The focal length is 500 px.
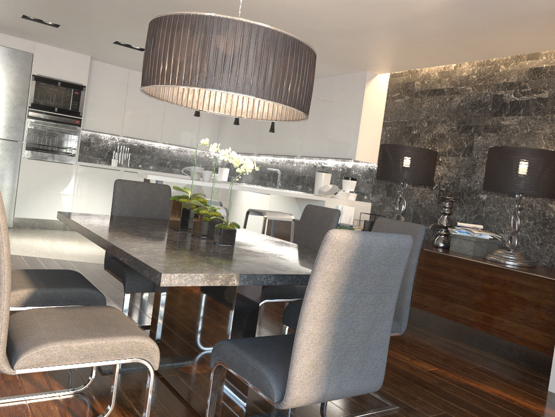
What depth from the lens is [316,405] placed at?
99.5 inches

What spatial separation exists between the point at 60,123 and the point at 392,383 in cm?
613

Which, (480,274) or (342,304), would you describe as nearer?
(342,304)

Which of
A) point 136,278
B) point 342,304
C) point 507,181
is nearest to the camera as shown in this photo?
point 342,304

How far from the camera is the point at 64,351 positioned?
65.5 inches

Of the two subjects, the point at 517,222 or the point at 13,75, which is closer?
the point at 517,222

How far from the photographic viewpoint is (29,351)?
1.62m

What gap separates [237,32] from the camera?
2.08 metres

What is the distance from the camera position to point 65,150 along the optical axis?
737cm

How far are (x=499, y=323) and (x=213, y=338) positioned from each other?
245 centimetres

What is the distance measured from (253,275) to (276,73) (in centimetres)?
91

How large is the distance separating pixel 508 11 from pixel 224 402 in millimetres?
3141

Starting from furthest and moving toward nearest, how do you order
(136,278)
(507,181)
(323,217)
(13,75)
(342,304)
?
(13,75) → (507,181) → (323,217) → (136,278) → (342,304)

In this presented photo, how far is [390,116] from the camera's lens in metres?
5.83

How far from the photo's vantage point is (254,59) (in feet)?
6.92

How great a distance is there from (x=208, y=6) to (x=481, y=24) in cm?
228

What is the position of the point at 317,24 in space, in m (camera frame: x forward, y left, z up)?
(4.39, -0.35, 1.61)

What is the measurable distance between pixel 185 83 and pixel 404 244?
3.69 feet

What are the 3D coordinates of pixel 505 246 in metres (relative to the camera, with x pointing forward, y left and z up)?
(4.10, -1.92, -0.32)

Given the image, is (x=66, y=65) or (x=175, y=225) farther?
(x=66, y=65)

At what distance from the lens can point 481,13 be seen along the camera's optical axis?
3531 millimetres

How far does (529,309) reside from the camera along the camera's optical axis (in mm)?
3497

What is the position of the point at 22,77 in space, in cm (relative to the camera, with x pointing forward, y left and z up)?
(700, 334, 173)
